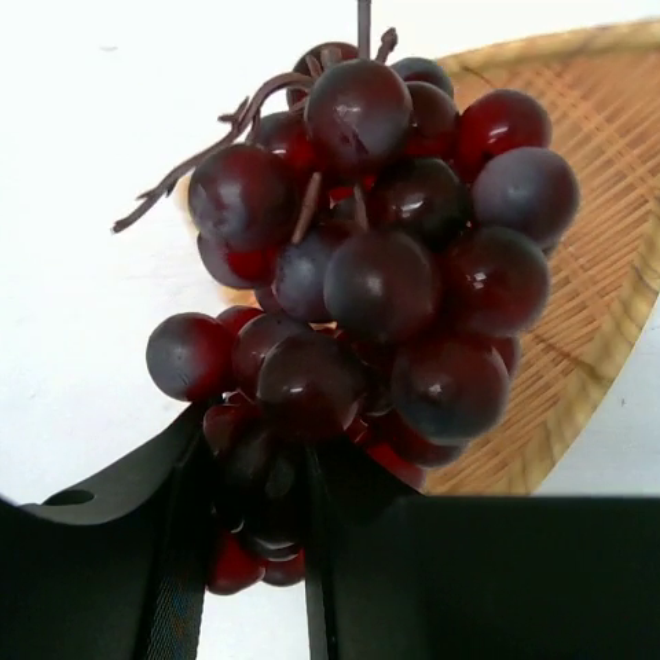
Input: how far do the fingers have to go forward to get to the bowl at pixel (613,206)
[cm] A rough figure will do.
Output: 10 centimeters
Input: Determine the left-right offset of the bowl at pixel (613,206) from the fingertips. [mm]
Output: right by 138 millimeters
